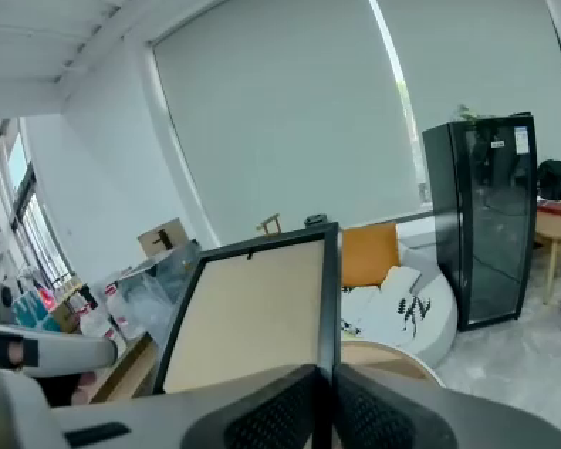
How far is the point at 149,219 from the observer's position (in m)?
1.831

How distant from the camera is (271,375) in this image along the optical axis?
0.086m

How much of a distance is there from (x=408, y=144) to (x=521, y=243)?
39.36 inches

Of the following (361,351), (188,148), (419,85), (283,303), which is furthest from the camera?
(188,148)

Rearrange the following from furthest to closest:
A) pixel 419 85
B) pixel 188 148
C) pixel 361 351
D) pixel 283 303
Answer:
pixel 188 148
pixel 419 85
pixel 361 351
pixel 283 303

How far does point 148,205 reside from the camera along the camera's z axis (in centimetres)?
179.0

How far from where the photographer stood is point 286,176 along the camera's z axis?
1643 mm

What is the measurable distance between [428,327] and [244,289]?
0.994m

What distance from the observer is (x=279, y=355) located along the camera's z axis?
117 millimetres

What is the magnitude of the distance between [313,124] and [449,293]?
1382 millimetres

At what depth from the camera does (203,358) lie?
138mm

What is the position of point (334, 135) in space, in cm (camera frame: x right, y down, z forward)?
(35.8, -63.6, 146.0)

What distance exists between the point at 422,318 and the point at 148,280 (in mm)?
1610

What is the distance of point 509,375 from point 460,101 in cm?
173.0

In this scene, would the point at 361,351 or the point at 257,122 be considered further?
the point at 257,122

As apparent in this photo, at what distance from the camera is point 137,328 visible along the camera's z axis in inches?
70.77

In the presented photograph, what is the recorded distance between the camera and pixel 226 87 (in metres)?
1.564

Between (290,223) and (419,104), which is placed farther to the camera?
(290,223)

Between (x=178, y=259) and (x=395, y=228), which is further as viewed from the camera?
(x=178, y=259)

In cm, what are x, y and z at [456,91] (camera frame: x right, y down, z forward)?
(115.6, -101.1, 110.4)

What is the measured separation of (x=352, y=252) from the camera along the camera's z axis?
1.236 meters

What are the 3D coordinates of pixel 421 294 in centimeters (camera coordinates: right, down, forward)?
(72.5, 35.4, 91.2)

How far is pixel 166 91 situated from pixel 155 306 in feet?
5.546
